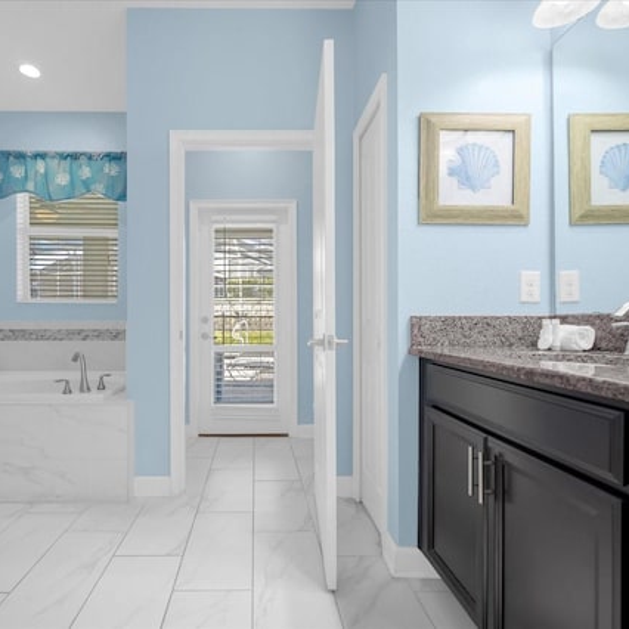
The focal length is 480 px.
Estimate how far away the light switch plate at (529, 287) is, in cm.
183.5
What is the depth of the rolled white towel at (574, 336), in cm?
161.7
